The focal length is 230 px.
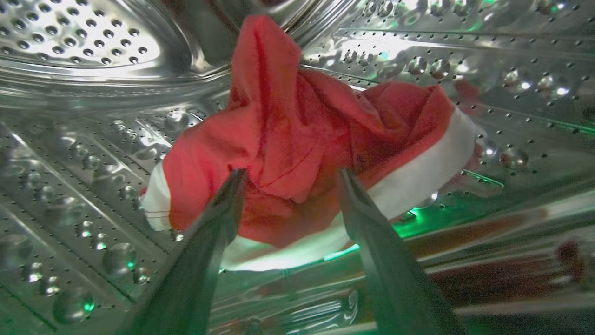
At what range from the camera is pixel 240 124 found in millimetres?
126

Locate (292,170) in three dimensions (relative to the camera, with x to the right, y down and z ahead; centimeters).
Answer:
(-0.2, 0.6, 13.0)

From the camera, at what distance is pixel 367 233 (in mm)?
75

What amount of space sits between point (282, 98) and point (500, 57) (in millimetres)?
155

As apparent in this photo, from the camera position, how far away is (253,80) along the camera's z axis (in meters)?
0.122

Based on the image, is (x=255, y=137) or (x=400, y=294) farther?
(x=255, y=137)

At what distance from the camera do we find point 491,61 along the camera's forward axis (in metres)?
0.155

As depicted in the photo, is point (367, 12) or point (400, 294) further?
point (367, 12)

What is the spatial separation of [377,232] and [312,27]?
266 millimetres

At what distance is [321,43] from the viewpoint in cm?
26.6

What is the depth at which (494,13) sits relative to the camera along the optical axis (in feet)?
0.504

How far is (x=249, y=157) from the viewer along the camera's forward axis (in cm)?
12.6

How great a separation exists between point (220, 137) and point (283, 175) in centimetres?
4.3

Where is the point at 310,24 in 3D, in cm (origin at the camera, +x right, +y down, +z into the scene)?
(1.7, -16.1, 26.8)

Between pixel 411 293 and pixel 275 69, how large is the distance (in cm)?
11.3

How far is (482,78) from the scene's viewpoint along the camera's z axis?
0.518 feet

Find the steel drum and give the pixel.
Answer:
(92, 47)

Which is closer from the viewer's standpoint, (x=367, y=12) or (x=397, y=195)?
(x=397, y=195)
